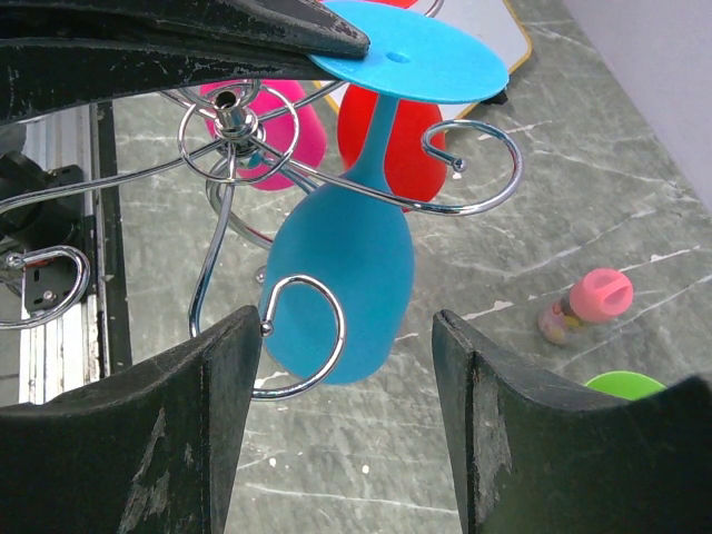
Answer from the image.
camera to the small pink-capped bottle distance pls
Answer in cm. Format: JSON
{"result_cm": 35.8}
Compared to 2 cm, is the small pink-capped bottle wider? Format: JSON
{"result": true}
